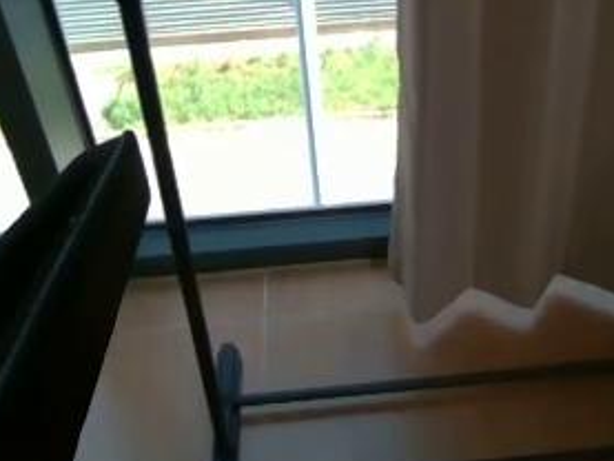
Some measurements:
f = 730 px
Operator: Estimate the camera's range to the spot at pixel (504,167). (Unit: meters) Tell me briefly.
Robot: Roughly 1.16 m from the viewpoint.
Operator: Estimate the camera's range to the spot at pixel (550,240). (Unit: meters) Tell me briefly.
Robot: Roughly 1.23 m from the viewpoint.
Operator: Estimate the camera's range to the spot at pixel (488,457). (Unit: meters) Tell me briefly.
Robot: Roughly 1.24 m from the viewpoint.
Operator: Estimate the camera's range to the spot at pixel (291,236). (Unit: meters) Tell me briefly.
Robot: Roughly 1.57 m from the viewpoint.
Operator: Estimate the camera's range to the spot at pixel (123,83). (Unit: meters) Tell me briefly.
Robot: Roughly 1.37 m from the viewpoint.
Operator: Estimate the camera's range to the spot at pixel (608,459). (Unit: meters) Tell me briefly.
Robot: Roughly 1.20 m from the viewpoint.
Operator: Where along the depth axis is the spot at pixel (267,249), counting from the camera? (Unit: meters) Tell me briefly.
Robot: Close to 1.59 m.
